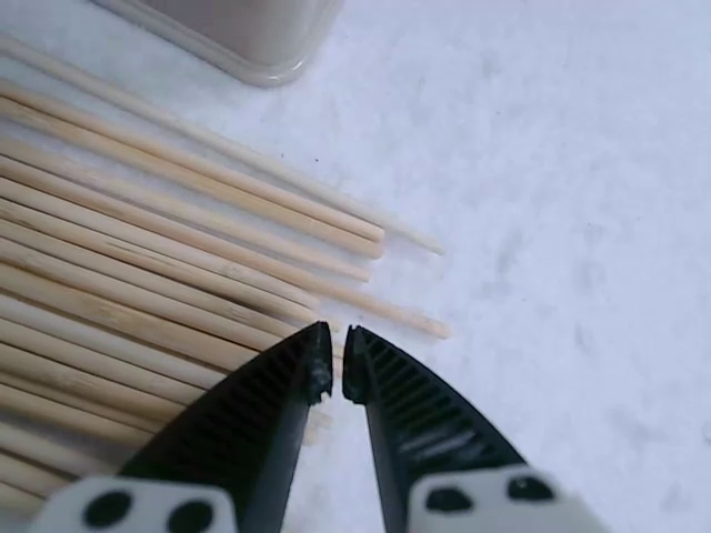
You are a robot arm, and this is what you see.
Which one is more distant from the lens: point column 259, row 375 or point column 542, row 420?
Measured from the camera, the farther of point column 259, row 375 and point column 542, row 420 is point column 542, row 420.
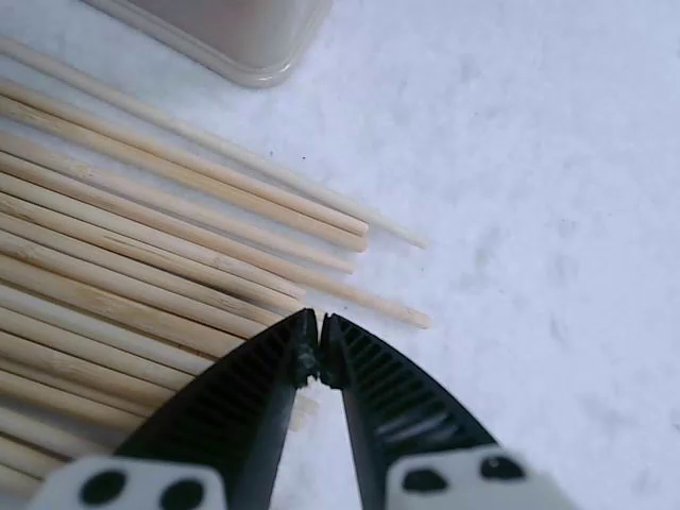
Which one is more distant from the lens: point column 539, row 173 or point column 232, row 33?
Measured from the camera, the farther of point column 539, row 173 and point column 232, row 33 is point column 539, row 173.
